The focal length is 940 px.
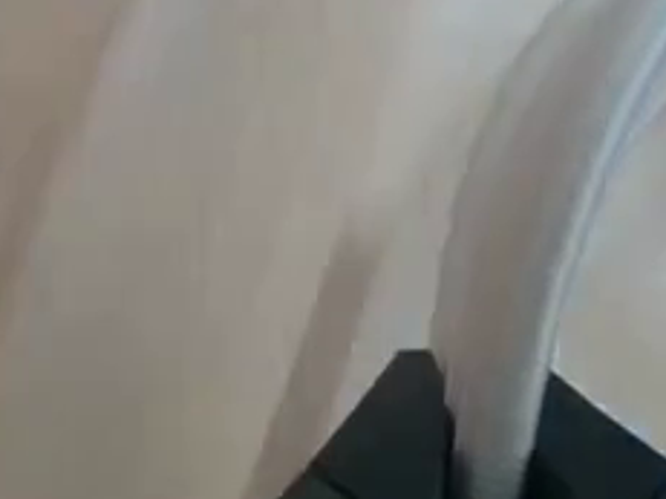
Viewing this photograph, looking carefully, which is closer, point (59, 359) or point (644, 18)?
point (644, 18)

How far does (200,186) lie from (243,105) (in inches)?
0.55

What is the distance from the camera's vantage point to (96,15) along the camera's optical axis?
0.427 ft

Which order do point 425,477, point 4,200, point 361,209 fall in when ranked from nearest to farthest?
point 425,477 < point 4,200 < point 361,209

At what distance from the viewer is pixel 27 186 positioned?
126 mm

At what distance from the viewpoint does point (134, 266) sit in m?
0.13

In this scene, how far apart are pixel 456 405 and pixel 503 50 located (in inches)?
3.60

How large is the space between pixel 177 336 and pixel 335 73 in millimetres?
47

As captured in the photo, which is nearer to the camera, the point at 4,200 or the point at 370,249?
the point at 4,200

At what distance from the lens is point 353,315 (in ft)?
0.48

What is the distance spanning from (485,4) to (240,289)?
0.07 m

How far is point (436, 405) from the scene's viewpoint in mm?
88

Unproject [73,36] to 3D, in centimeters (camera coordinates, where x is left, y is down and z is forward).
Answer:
(3.5, -2.9, 12.9)

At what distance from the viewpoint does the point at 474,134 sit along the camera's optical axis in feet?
0.52

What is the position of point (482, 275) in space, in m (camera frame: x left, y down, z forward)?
(-0.014, 0.002, 0.084)

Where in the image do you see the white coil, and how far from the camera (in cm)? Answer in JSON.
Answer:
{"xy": [465, 336], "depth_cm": 8.5}

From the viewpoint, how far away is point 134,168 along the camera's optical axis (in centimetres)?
13.2

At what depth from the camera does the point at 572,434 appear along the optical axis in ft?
0.27
